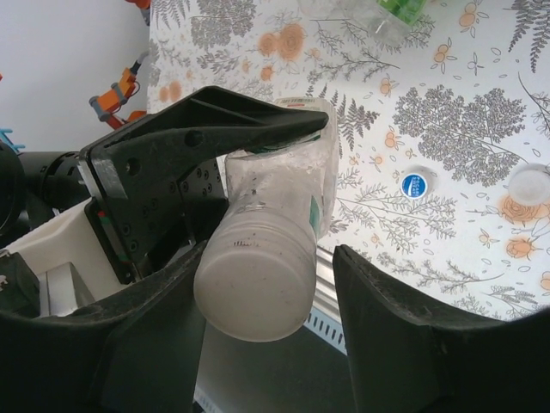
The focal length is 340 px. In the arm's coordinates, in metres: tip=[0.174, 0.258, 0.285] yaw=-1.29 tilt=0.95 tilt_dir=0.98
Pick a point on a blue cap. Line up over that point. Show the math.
Blue cap: pixel (414, 184)
Where the gripper would land: (453, 186)
Gap right in the picture ≈ -0.034 m
Gap up in the picture ≈ 0.000 m
Picture right, in the arm's axes = (cos(yaw), sin(yaw)) = (cos(-1.29), sin(-1.29)) = (0.277, -0.961)
Picture up, in the arm's axes = (-sin(yaw), cos(yaw)) = (0.961, 0.277)
Move = gap right × picture right + gap up × picture up = -0.034 × (0.277, -0.961) + 0.000 × (0.961, 0.277) = (-0.009, 0.033) m
New position = tip + move = (0.174, 0.258) + (-0.009, 0.033) = (0.165, 0.291) m
Distance to move = √((-0.009)² + 0.033²) = 0.034 m
Lined up to begin with (within 0.02 m)? 0.034 ≥ 0.02, so no
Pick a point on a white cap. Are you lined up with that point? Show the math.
White cap: pixel (528, 183)
Where the gripper would land: (453, 186)
Gap right in the picture ≈ 0.063 m
Gap up in the picture ≈ 0.009 m
Picture right, in the arm's axes = (cos(yaw), sin(yaw)) = (cos(-1.29), sin(-1.29)) = (0.277, -0.961)
Picture up, in the arm's axes = (-sin(yaw), cos(yaw)) = (0.961, 0.277)
Move = gap right × picture right + gap up × picture up = 0.063 × (0.277, -0.961) + 0.009 × (0.961, 0.277) = (0.026, -0.058) m
New position = tip + move = (0.174, 0.258) + (0.026, -0.058) = (0.200, 0.200) m
Distance to move = √(0.026² + (-0.058)²) = 0.064 m
Lined up (within 0.02 m)? 0.064 ≥ 0.02, so no
